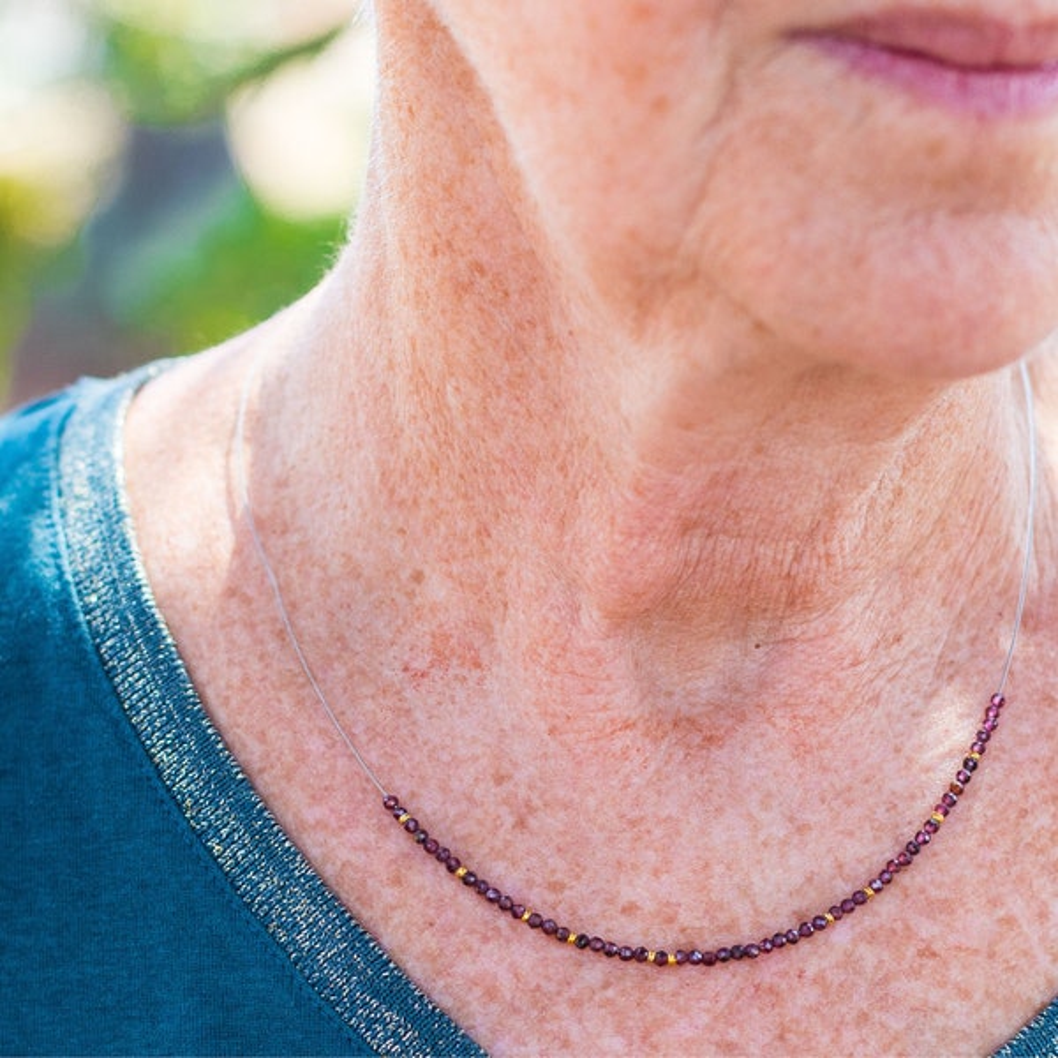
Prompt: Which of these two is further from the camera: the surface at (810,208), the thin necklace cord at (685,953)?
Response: the thin necklace cord at (685,953)

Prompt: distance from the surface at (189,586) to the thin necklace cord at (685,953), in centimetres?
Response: about 11 centimetres

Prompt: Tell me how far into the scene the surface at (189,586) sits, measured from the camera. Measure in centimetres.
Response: about 41 centimetres

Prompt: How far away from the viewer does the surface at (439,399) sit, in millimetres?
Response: about 394 millimetres

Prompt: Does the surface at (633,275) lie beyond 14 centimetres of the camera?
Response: yes

